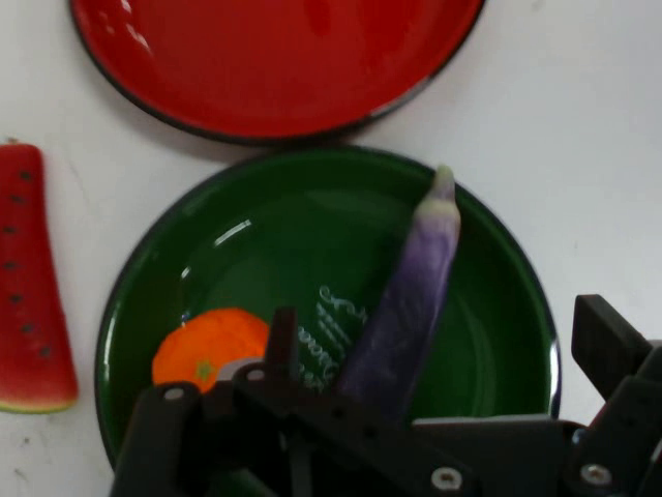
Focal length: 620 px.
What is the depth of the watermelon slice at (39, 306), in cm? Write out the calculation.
Real size ~ 14.2 cm
Endpoints: (39, 150), (39, 412)
Size in the image = 412 - 150 = 262 px
Depth = focal length * real size / size in the image = 620 * 14.2 / 262 = 33.6 cm
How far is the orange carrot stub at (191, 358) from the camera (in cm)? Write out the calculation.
Real size ~ 5.5 cm
Endpoints: (153, 382), (260, 318)
Size in the image = sqrt((260 - 153)**2 + (382 - 318)**2) = 125 px
Depth = focal length * real size / size in the image = 620 * 5.5 / 125 = 27.3 cm
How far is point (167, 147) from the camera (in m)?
0.355
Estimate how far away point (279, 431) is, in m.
0.122
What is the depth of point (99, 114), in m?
0.360
